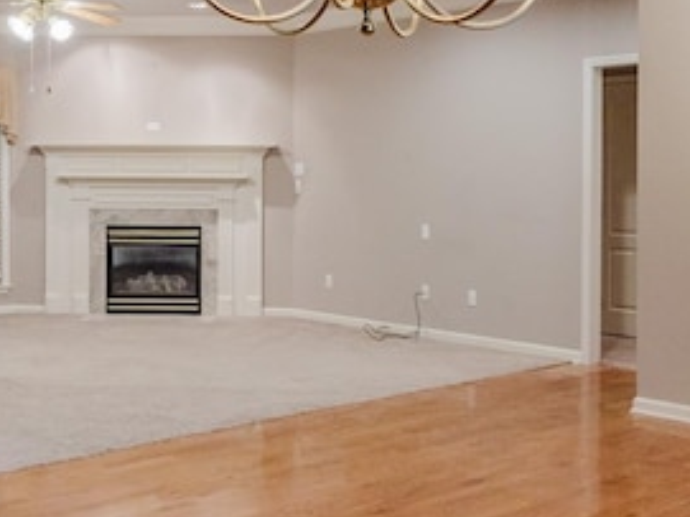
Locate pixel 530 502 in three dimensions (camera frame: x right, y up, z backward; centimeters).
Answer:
(72, -95, -424)

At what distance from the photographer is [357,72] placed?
8.69 m

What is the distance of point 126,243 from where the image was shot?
30.7ft

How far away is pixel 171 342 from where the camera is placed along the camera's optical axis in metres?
7.85

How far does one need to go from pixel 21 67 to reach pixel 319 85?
268cm

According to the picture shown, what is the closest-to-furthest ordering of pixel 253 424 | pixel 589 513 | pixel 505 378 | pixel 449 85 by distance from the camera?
1. pixel 589 513
2. pixel 253 424
3. pixel 505 378
4. pixel 449 85

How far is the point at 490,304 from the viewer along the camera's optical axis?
7.86 m

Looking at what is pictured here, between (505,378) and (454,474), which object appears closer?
(454,474)

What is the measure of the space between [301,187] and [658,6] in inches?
170

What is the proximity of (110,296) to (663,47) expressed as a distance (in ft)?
18.3

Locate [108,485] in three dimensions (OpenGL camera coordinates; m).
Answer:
(-0.98, -0.93, -4.38)

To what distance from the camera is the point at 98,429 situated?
17.2 ft

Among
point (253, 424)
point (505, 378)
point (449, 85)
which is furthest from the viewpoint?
point (449, 85)

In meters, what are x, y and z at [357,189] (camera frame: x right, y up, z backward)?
(0.10, 0.58, -8.74)

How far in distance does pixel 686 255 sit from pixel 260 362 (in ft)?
9.51

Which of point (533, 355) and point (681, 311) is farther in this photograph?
point (533, 355)

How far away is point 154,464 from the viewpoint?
468cm

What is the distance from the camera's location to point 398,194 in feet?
27.7

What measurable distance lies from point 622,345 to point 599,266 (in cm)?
112

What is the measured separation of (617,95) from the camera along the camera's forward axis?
27.1 ft

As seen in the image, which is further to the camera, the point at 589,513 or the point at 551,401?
the point at 551,401

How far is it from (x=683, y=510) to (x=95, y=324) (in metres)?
5.59

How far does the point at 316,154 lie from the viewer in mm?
9063
